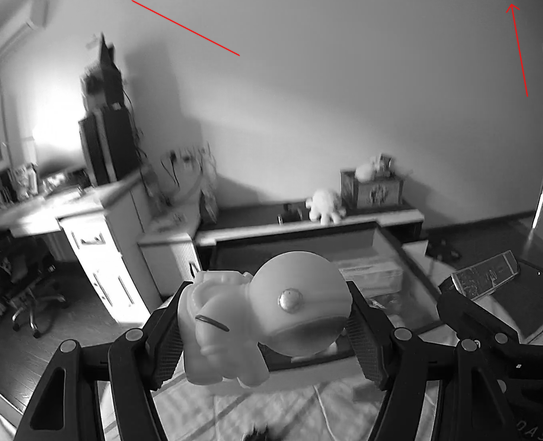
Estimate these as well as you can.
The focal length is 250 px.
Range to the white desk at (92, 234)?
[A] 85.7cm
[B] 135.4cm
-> A
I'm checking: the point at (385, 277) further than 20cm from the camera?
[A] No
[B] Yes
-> B
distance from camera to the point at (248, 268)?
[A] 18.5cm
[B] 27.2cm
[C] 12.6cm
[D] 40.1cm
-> D
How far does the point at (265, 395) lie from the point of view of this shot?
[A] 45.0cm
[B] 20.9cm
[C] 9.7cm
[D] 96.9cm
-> B
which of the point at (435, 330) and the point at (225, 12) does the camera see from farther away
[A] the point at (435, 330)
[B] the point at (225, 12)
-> B
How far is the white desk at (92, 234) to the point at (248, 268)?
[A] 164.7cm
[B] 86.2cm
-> B
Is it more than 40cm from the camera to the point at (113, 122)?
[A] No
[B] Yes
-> B
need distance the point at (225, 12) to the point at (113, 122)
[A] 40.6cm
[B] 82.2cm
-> B
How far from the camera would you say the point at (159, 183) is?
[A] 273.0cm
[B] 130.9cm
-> B
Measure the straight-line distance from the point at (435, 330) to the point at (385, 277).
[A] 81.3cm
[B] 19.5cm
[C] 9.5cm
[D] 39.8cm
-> C
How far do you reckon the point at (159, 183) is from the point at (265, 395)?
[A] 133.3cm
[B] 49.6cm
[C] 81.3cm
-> A
